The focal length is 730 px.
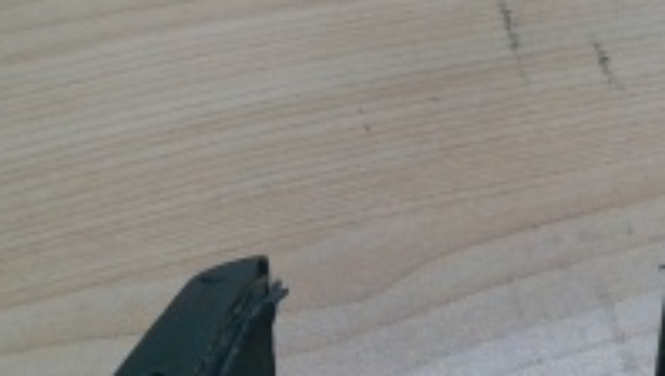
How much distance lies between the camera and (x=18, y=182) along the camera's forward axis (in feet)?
0.63

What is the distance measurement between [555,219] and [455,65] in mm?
52

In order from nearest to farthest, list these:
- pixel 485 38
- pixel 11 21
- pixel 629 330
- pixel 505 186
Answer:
pixel 629 330
pixel 505 186
pixel 485 38
pixel 11 21

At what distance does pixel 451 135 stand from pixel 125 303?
0.286 feet

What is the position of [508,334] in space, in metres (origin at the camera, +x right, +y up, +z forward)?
(0.038, -0.031, 0.152)

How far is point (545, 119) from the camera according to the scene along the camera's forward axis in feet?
0.59

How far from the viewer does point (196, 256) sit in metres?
0.17

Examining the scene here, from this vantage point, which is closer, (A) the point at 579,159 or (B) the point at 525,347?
(B) the point at 525,347

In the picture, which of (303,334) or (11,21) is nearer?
(303,334)

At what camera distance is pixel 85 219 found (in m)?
0.18

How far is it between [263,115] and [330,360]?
0.227ft

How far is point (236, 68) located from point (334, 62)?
0.086ft

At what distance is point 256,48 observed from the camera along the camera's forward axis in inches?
8.08

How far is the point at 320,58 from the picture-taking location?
0.657ft

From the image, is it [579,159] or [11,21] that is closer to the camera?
[579,159]

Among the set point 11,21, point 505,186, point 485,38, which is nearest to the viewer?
point 505,186

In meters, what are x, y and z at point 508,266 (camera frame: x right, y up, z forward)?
(0.040, -0.018, 0.160)

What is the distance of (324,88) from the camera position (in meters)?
0.20

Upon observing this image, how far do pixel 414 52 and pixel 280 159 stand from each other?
0.05m

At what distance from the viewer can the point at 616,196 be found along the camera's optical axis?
0.17 metres

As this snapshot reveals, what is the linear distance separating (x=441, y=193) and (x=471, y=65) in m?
0.04

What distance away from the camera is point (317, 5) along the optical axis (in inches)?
8.30

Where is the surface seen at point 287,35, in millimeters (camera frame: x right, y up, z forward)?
(-12, 41, 206)
